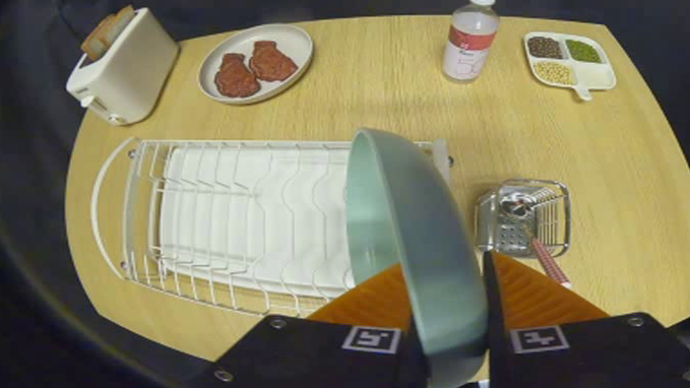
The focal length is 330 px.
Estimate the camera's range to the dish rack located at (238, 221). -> Roughly 40.5 centimeters from the viewpoint.
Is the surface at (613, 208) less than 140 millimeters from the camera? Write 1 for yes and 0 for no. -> 0
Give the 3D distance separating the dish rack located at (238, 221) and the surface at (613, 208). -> Estimated: 47.7 centimeters.
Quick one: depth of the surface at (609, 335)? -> I'd estimate 5.9 centimeters.
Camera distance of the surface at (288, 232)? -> The surface at (288, 232) sits about 39.2 centimeters away.
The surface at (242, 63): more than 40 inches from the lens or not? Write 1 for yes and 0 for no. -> 0
